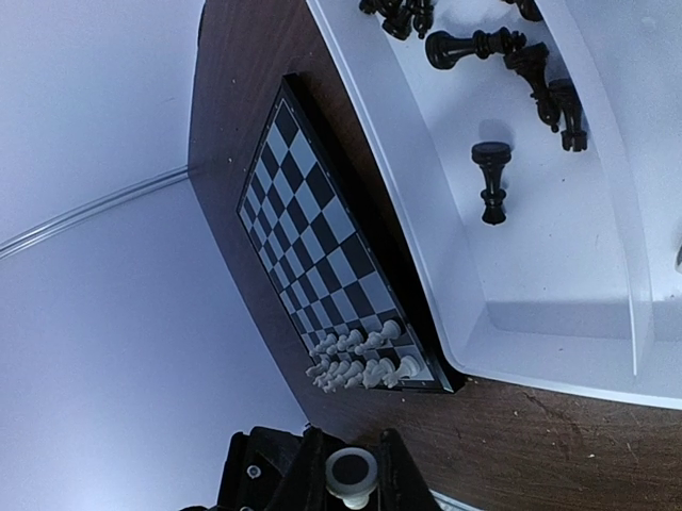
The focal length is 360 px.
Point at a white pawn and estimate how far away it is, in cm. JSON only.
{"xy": [410, 367], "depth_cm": 26.7}
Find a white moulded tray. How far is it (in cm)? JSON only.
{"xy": [557, 298], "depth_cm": 16.0}
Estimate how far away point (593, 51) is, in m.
0.101
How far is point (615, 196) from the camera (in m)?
0.106
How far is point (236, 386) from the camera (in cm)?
77.9
